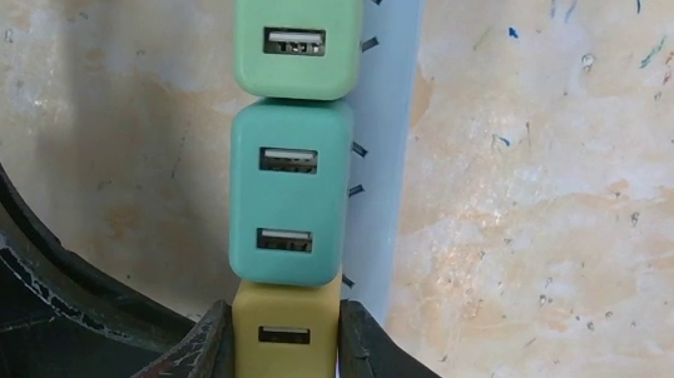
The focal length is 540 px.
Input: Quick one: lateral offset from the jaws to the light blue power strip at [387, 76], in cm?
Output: That's 2.7 cm to the right.
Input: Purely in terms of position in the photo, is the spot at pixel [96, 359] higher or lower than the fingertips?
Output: In the photo, the spot at pixel [96, 359] appears lower than the fingertips.
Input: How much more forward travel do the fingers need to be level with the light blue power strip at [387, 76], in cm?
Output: About 5.5 cm.
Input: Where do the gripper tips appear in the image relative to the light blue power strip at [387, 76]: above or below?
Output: The gripper tips appear below the light blue power strip at [387, 76] in the image.
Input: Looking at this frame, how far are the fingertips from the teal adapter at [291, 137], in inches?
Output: Distance is 2.1 in.
